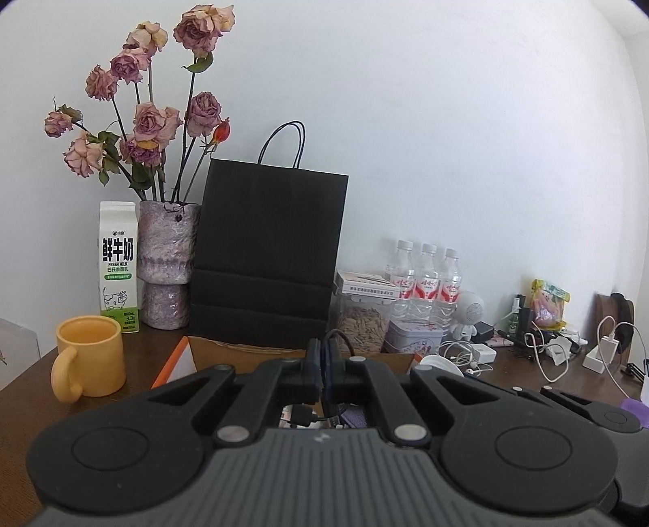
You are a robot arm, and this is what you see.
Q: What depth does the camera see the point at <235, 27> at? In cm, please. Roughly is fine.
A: It's 52 centimetres away.
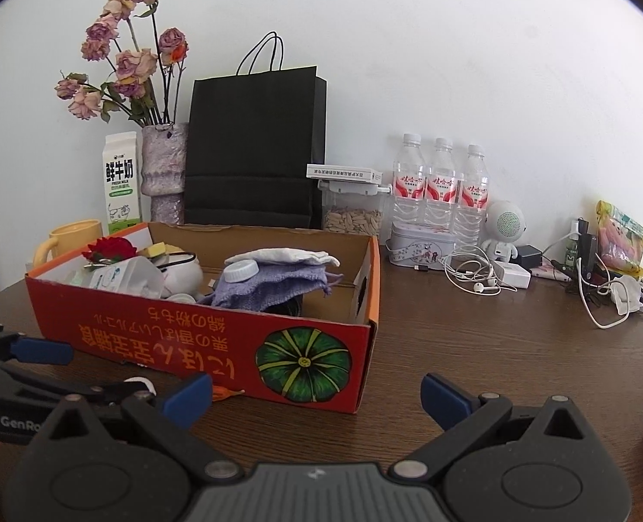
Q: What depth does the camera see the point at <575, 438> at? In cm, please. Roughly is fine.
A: It's 5 centimetres away.
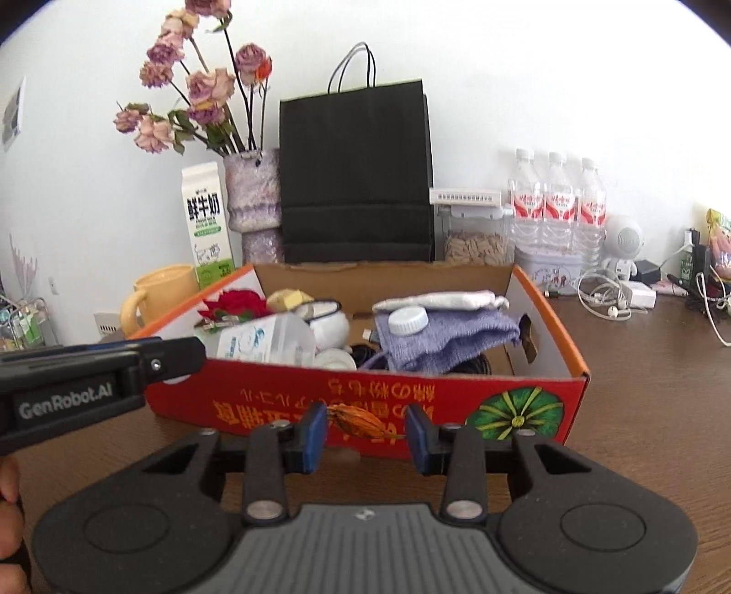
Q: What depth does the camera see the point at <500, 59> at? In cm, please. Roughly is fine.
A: It's 43 centimetres away.
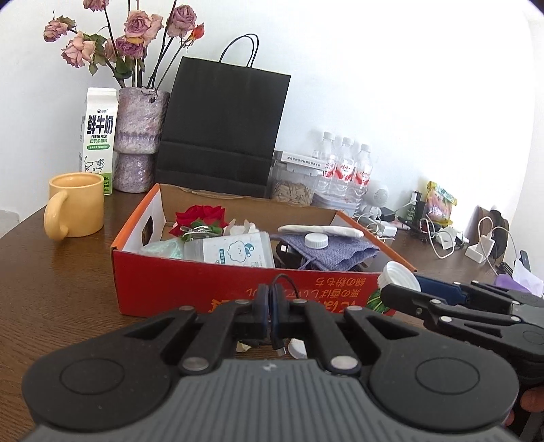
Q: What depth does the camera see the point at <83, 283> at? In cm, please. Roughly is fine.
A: It's 22 centimetres away.
